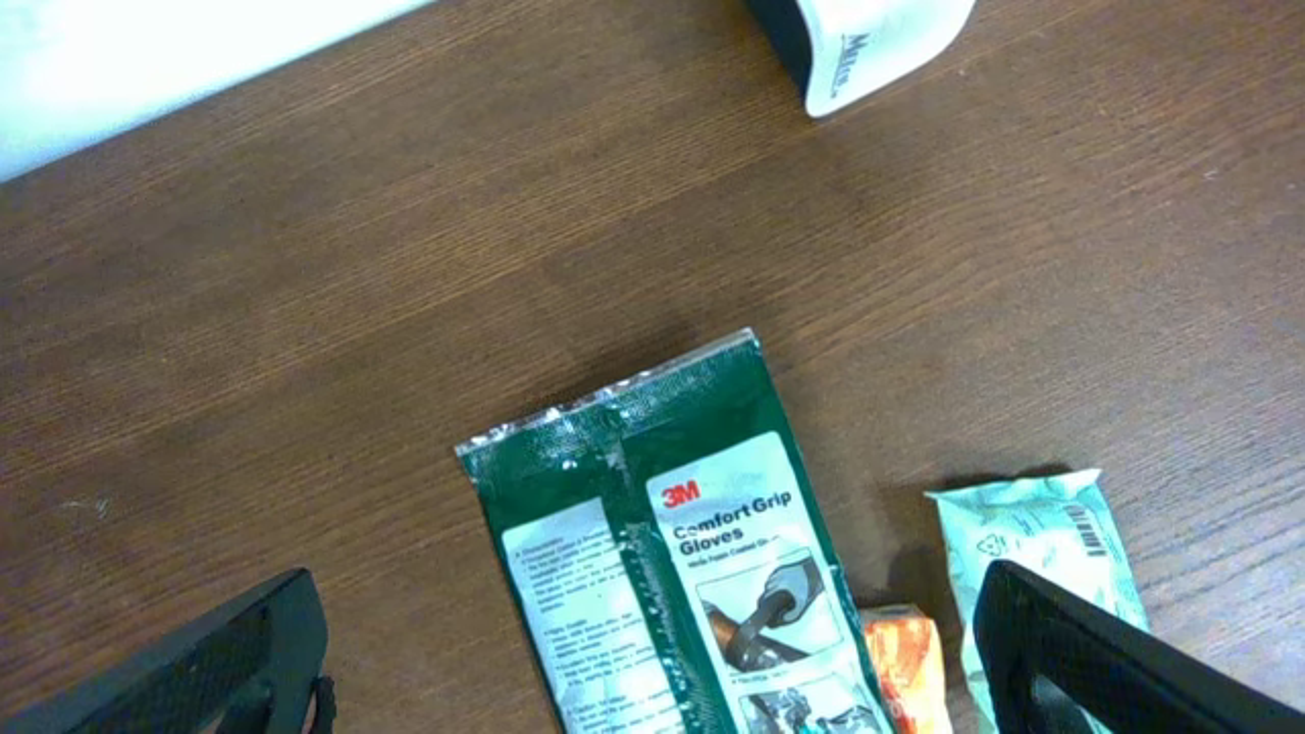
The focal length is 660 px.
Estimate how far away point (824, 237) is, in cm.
32.0
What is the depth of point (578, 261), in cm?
31.8
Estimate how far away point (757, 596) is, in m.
0.265
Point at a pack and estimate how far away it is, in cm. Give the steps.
Pixel: (673, 567)
Edges: (530, 639), (824, 527)
Apparent span = sqrt((824 - 530)**2 + (639 - 527)**2) = 315 px
Actual span ~ 13.3 cm
Distance from the camera = focal length * actual span / apparent span = 660 * 13.3 / 315 = 27.9 cm
